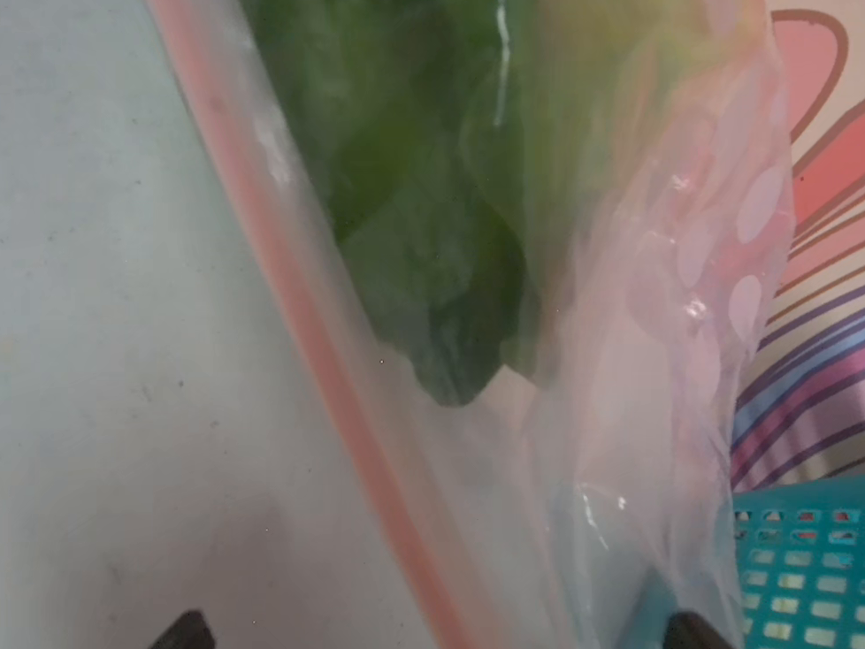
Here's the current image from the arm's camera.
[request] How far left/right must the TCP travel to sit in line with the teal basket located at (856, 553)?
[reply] Right: 14.3 centimetres.
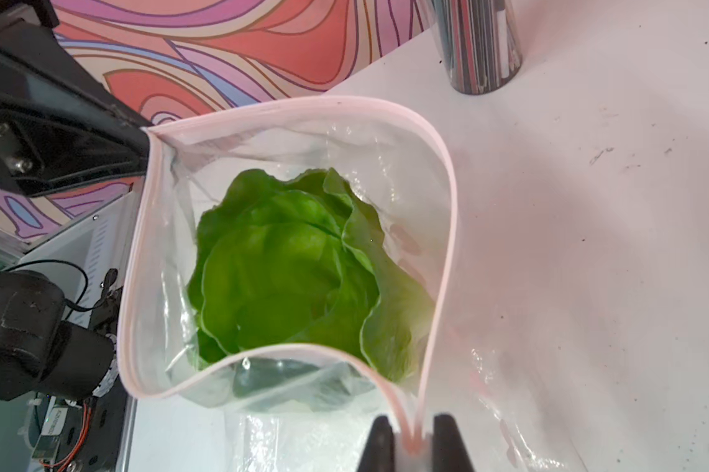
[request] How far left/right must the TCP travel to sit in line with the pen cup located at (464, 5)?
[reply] Right: 4.8 centimetres.
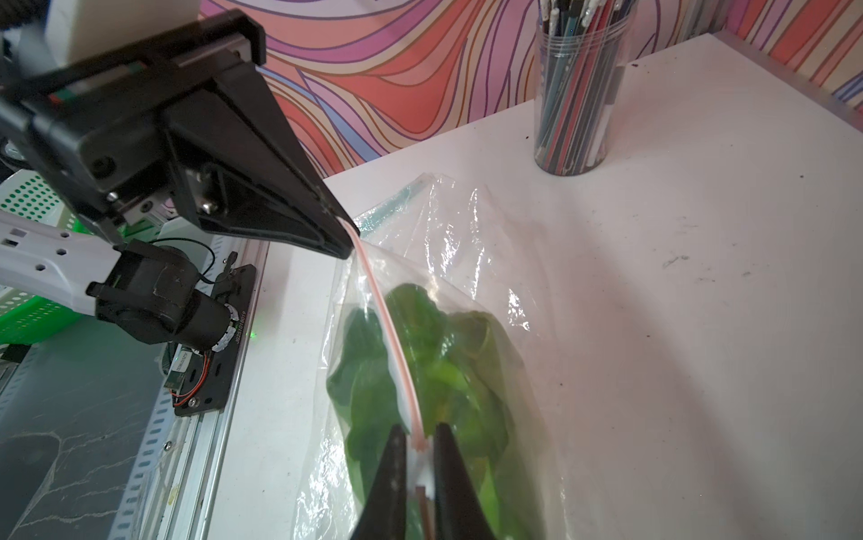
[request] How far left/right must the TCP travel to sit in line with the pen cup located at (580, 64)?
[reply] Right: 15.1 centimetres.
